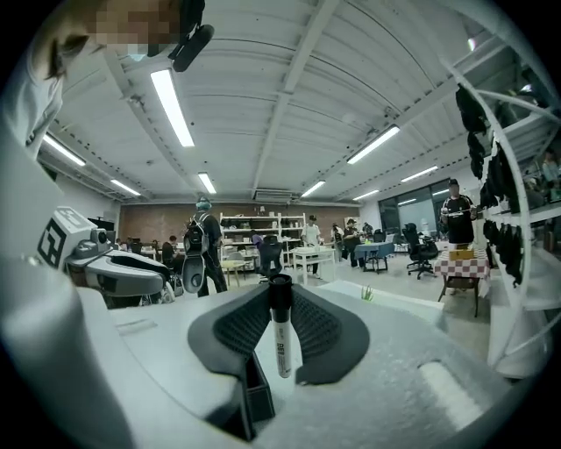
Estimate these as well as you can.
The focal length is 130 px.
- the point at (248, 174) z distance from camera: 3.46 m
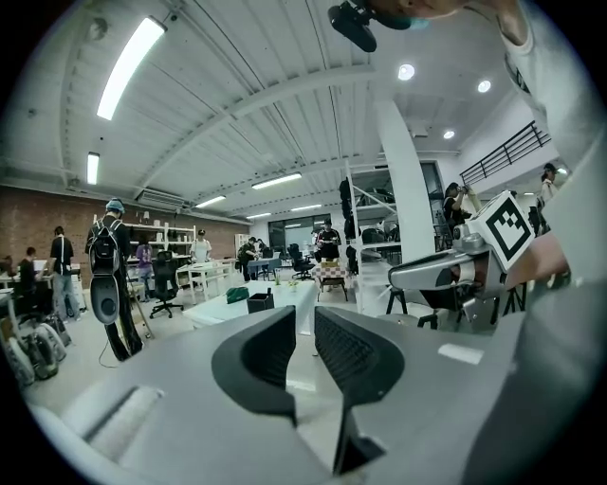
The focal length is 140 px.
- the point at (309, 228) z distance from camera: 4.84 m
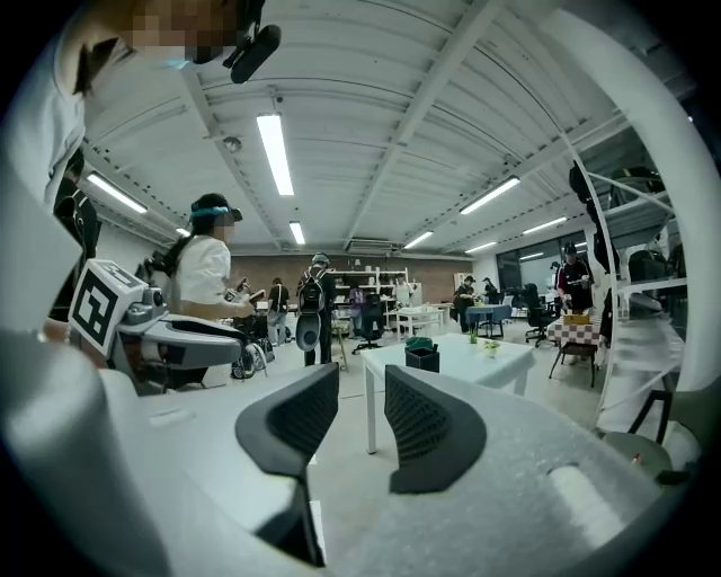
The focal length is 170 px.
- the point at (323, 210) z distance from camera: 3.25 m
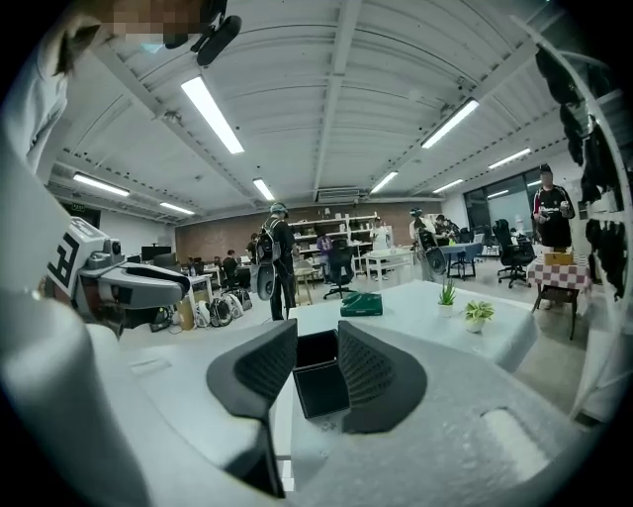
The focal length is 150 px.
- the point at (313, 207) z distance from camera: 4.55 m
